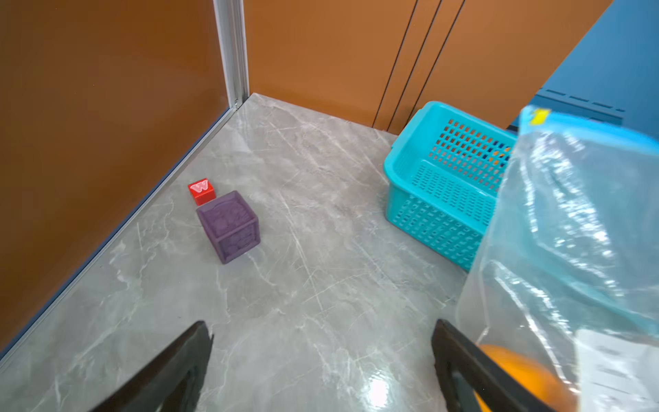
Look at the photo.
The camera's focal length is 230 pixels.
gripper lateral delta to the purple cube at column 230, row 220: left 111 mm
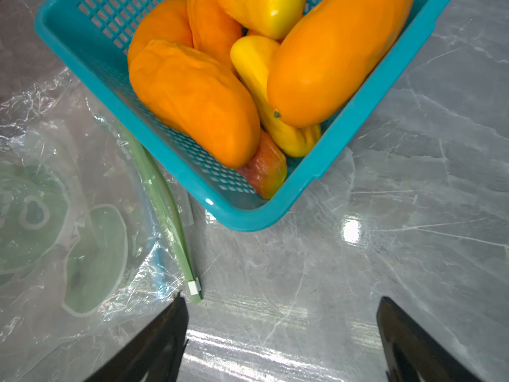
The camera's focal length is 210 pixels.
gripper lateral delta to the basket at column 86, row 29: left 236 mm
